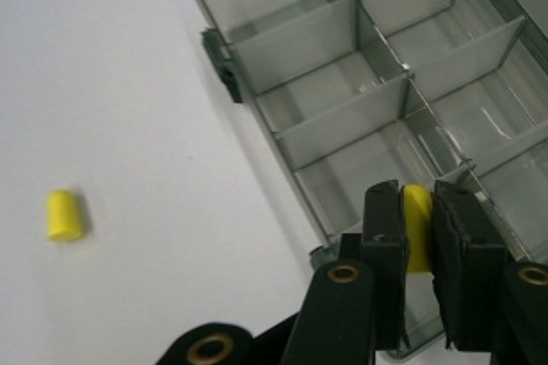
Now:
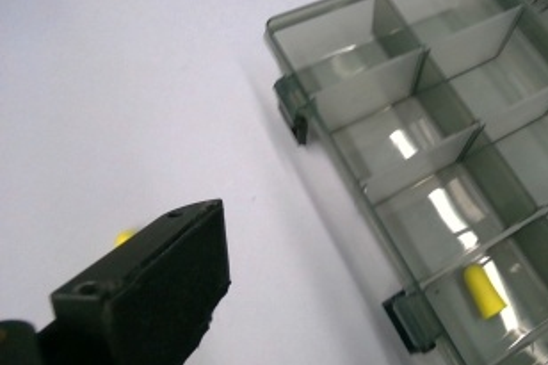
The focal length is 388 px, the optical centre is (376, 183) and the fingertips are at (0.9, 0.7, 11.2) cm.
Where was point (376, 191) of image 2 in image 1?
[307, 148]
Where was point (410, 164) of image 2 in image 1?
[334, 117]
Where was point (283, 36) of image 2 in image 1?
out of view
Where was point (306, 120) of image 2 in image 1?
[233, 74]
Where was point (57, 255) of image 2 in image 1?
out of view
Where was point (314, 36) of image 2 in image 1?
out of view
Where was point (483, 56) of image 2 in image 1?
[433, 5]
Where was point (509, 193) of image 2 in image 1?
[442, 149]
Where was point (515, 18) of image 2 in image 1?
out of view
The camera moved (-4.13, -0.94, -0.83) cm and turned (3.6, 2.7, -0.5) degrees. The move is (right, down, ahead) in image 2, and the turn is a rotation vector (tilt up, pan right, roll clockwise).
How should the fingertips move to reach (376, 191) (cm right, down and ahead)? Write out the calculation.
Same point in image 1: (307, 148)
Lens distortion: small
Corrected for the turn = (307, 148) rotated by (-3.6, -2.7, 0.5) degrees = (288, 172)
Shift in x = 288 - 376 = -88 px
Pixels from centre = 288 - 376 = -88 px
Depth = (focal length · move right - pixels from centre · move ahead) / shift = (388 · (-4.13) - (-88) · (-0.83)) / (-88) = (-1602.44 - 73.04) / (-88) = -1675.48 / (-88) = 19.0 cm
Right of the camera = (x - centre x) · depth / focal length = (376 - 376) · 19.0 / 388 = 0.0 cm
Down from the camera = (y - centre y) · depth / focal length = (191 - 183) · 19.0 / 388 = 0.4 cm
From the fingertips = (right, down, depth) - fingertips = (0.0, 0.4, 19.0) - (0.9, 0.7, 11.2) = (-0.9, -0.3, 7.8) cm
Between the fingers? no
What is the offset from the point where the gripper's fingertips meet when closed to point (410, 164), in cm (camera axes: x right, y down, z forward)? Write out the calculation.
Same point in image 1: (334, 117)
Lens distortion: small
Corrected for the turn = (334, 117) rotated by (-3.6, -2.7, 0.5) degrees = (316, 141)
Shift in x = 316 - 410 = -94 px
Pixels from centre = 316 - 376 = -60 px
Depth = (focal length · move right - pixels from centre · move ahead) / shift = (388 · (-4.13) - (-60) · (-0.83)) / (-94) = (-1602.44 - 49.8) / (-94) = -1652.24 / (-94) = 17.6 cm
Right of the camera = (x - centre x) · depth / focal length = (410 - 376) · 17.6 / 388 = 1.5 cm
Down from the camera = (y - centre y) · depth / focal length = (164 - 183) · 17.6 / 388 = -0.9 cm
From the fingertips = (right, down, depth) - fingertips = (1.5, -0.9, 17.6) - (0.9, 0.7, 11.2) = (0.6, -1.6, 6.4) cm
Between the fingers? no
